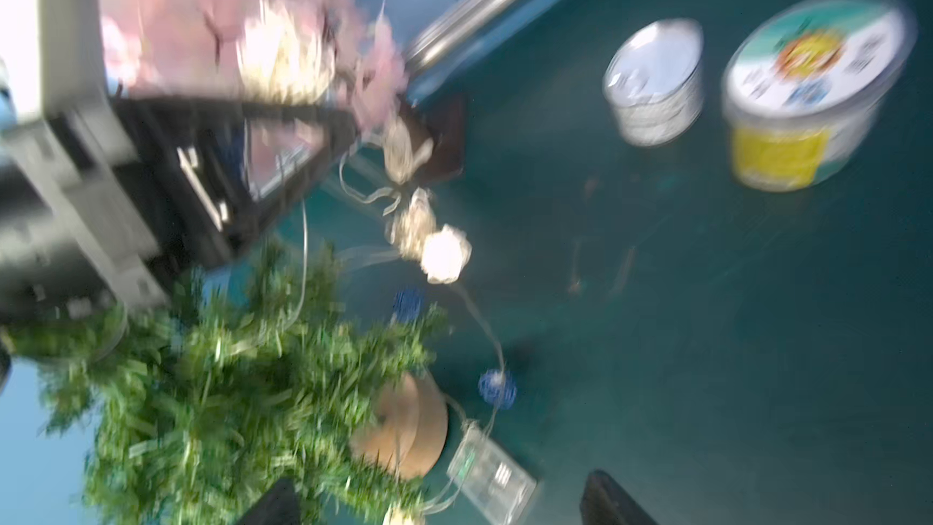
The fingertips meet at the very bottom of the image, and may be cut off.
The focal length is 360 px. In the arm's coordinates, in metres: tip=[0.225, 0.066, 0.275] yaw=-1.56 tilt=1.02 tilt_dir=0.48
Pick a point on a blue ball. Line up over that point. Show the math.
Blue ball: at (498, 387)
Spot straight below the gripper: (639, 477)
Error right in the picture ~ -0.119 m
Error up in the picture ~ 0.078 m
Picture right, in the arm's axes = (cos(yaw), sin(yaw)) = (cos(-1.56), sin(-1.56)) = (0.011, -1.000)
Picture up, in the arm's axes = (-sin(yaw), cos(yaw)) = (1.000, 0.011)
Move = error right * picture right + error up * picture up = -0.119 * (0.011, -1.000) + 0.078 * (1.000, 0.011) = (0.077, 0.120) m
Goal = tip + move = (0.225, 0.066) + (0.077, 0.120) = (0.302, 0.186) m
Distance to move = sqrt(0.077**2 + 0.120**2) = 0.143 m
Lined up already (within 0.02 m)? 0.143 >= 0.02, so no
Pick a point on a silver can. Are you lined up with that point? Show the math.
Silver can: at (653, 83)
Spot straight below the gripper: (639, 477)
Error right in the picture ~ 0.079 m
Error up in the picture ~ 0.294 m
Picture right, in the arm's axes = (cos(yaw), sin(yaw)) = (cos(-1.56), sin(-1.56)) = (0.011, -1.000)
Picture up, in the arm's axes = (-sin(yaw), cos(yaw)) = (1.000, 0.011)
Move = error right * picture right + error up * picture up = 0.079 * (0.011, -1.000) + 0.294 * (1.000, 0.011) = (0.295, -0.076) m
Goal = tip + move = (0.225, 0.066) + (0.295, -0.076) = (0.520, -0.010) m
Distance to move = sqrt(0.295**2 + (-0.076)**2) = 0.305 m
Lined up (within 0.02 m)? 0.305 >= 0.02, so no
